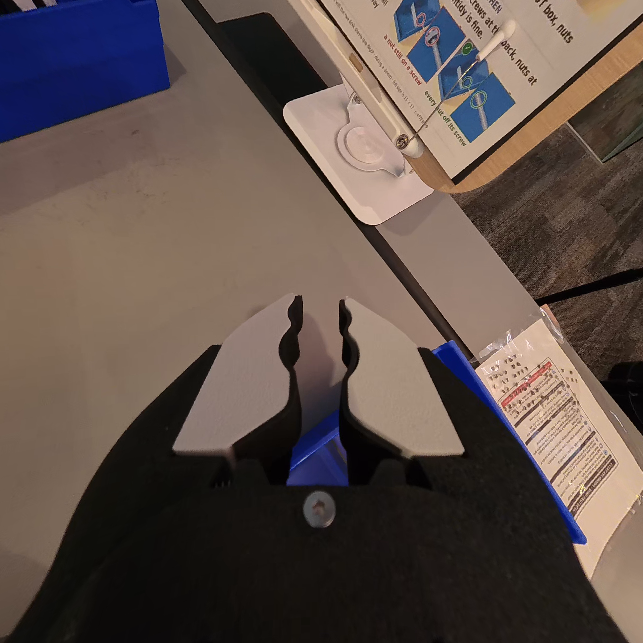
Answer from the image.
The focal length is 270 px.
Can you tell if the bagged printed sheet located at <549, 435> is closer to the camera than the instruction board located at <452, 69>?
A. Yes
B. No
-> B
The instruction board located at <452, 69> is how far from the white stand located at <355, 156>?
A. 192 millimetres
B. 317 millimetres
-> A
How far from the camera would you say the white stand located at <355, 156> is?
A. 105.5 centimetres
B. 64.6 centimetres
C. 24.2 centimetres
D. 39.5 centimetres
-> D
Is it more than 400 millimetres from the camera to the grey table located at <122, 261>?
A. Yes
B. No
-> B
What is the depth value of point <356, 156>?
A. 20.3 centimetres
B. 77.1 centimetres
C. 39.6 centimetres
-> C
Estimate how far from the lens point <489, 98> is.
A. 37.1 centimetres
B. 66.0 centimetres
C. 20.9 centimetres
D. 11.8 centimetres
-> C
